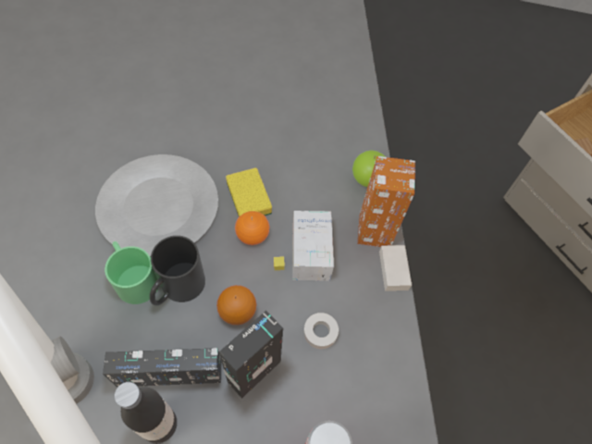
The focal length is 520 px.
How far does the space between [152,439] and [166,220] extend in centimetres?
42.4

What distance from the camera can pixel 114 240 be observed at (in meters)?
1.024

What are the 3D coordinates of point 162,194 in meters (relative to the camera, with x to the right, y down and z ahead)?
(-0.280, -0.057, 1.094)

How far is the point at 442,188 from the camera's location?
204.6cm

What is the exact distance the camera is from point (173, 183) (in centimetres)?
111.0

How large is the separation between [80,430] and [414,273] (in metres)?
1.397

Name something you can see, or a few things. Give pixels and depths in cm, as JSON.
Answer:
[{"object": "mug", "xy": [129, 273], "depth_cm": 100.2}, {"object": "box", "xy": [312, 245], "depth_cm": 98.1}, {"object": "bottle", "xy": [146, 413], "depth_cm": 72.0}, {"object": "plate", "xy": [156, 202], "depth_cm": 108.5}]

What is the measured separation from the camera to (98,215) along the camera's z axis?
3.445 feet

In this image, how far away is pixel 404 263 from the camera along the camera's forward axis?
1.014 m

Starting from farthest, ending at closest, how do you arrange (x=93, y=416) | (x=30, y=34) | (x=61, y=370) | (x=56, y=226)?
(x=30, y=34)
(x=56, y=226)
(x=93, y=416)
(x=61, y=370)

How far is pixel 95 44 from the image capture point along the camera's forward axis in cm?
131.3

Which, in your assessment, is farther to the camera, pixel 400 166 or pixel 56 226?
pixel 56 226

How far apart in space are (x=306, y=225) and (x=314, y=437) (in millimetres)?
393

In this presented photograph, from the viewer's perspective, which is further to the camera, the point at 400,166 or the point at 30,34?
the point at 30,34

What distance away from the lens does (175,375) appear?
0.848 metres

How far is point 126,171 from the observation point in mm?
1108

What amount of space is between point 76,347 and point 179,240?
26.2 centimetres

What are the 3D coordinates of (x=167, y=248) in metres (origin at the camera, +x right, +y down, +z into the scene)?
(-0.233, 0.048, 0.951)
